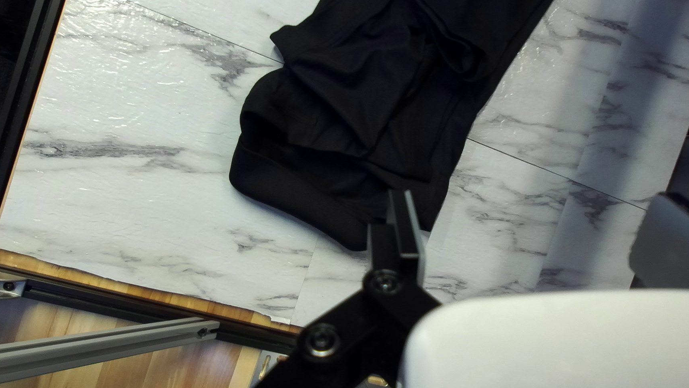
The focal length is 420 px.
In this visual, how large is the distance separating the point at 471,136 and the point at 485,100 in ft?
0.15

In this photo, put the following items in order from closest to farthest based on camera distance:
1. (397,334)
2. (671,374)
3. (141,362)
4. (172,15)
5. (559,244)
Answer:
(671,374)
(397,334)
(172,15)
(141,362)
(559,244)

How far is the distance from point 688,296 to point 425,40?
428 millimetres

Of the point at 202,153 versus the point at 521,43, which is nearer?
the point at 202,153

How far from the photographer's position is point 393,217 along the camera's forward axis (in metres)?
0.12

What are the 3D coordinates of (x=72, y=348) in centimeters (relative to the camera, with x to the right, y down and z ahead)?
(-21.0, 11.9, 32.9)

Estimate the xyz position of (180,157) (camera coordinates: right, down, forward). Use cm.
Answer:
(-17.0, -3.8, 44.1)

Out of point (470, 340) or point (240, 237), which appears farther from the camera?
point (240, 237)

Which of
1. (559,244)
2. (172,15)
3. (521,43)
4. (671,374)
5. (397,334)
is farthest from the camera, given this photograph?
(559,244)

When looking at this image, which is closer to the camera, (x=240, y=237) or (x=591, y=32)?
(x=240, y=237)

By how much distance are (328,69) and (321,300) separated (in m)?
0.26

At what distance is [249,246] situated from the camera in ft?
1.54

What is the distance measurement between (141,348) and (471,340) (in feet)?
1.26

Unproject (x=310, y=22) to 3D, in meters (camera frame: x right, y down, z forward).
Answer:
(-0.036, -0.181, 0.449)

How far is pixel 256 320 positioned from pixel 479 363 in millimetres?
447

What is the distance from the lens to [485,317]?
7.3 centimetres

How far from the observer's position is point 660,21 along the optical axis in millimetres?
569

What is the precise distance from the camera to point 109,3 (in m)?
0.41

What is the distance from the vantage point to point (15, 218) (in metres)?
0.41

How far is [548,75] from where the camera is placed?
1.762ft

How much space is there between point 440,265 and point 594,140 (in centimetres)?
27.4

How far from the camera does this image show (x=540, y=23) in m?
0.53

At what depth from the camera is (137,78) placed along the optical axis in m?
0.42
